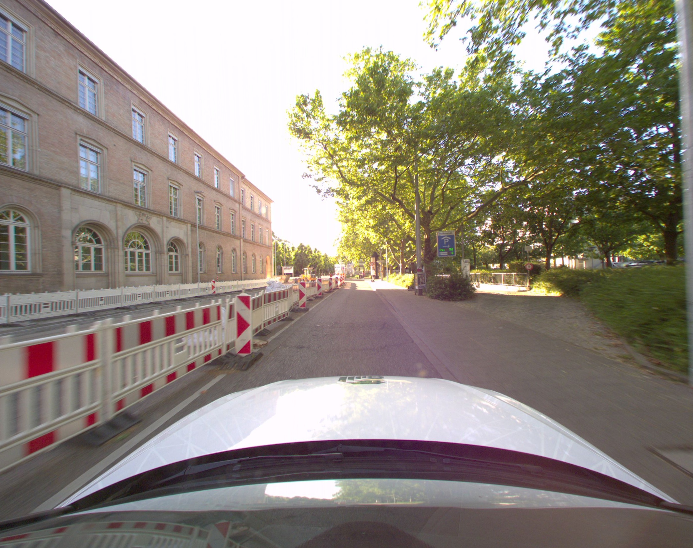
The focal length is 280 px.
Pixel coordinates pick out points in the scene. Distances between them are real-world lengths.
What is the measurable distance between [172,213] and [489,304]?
22.6 meters

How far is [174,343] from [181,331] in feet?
0.85

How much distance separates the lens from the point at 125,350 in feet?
10.1

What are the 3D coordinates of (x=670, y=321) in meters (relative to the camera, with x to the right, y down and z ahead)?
(4.06, 0.59, 3.31)

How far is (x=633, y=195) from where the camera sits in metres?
11.8

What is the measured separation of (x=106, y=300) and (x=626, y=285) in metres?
18.9

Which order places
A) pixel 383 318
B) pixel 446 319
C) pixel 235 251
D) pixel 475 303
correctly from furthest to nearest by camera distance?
pixel 235 251
pixel 475 303
pixel 383 318
pixel 446 319

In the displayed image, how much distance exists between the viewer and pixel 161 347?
140 inches

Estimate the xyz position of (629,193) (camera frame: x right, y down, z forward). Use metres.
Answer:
(14.43, -4.07, 13.48)

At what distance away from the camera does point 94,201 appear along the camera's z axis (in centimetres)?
1521

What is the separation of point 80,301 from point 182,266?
35.6 ft

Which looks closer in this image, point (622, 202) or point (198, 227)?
point (622, 202)

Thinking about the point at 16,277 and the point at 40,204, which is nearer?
the point at 16,277

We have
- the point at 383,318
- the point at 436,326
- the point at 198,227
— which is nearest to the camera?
the point at 436,326

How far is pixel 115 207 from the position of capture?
54.0ft

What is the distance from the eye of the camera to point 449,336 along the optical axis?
6224mm

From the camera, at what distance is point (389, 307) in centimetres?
1202

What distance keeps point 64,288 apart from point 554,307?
20.9 m

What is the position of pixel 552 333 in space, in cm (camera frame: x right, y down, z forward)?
(455, 129, 594)

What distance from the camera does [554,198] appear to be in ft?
56.2

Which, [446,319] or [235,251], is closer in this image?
[446,319]

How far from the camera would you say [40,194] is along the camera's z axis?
1273 cm

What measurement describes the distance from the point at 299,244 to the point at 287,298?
62.7 metres
